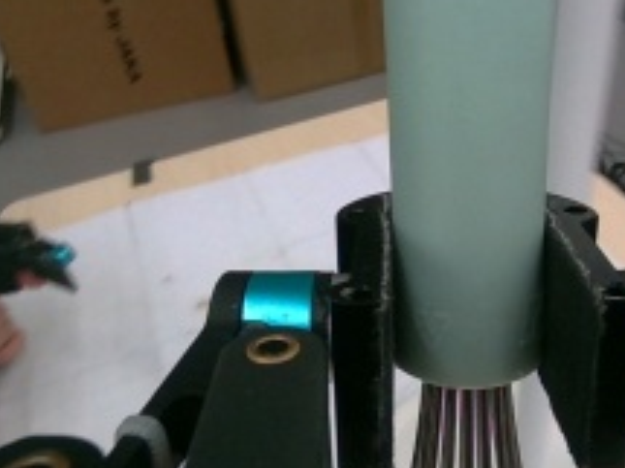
> Give me the range from the camera to the pale green handle at (472,123). Report lengths in cm.
8.1
> Who is nearer to the camera, the surface at (82,178) or the surface at (376,251)?
surface at (376,251)
> Report the depth difference of the surface at (138,280) with respect to the surface at (507,303). Report lengths in cm.
50.7
> Relative to the camera, is the surface at (140,45) farther off than the surface at (13,431)? True or false?
true
